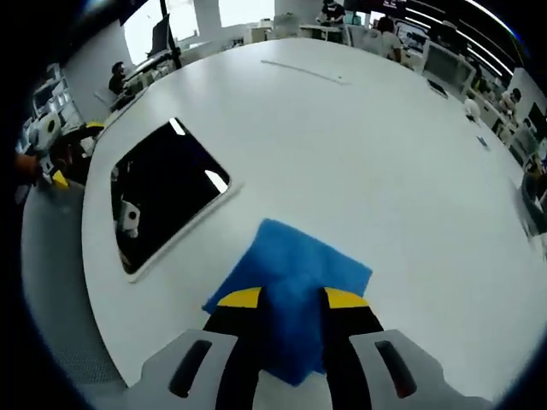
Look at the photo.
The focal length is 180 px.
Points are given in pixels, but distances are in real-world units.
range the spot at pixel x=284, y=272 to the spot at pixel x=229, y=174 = 111mm
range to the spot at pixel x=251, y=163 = 189mm
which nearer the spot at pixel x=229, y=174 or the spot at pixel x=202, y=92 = The spot at pixel x=229, y=174
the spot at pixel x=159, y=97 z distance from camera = 352mm
